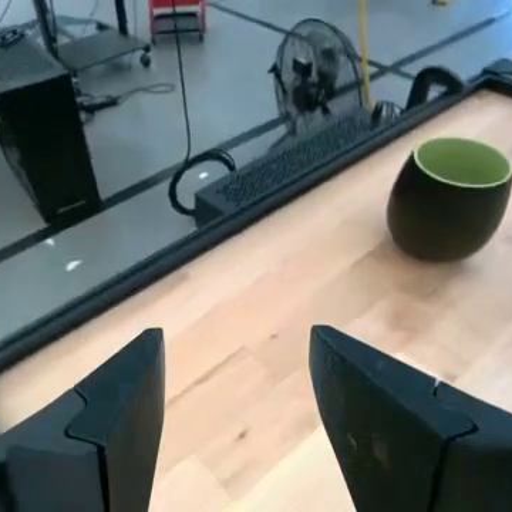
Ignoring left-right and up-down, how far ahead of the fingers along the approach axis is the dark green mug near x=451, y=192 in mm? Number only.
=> 306
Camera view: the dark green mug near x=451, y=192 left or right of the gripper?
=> right
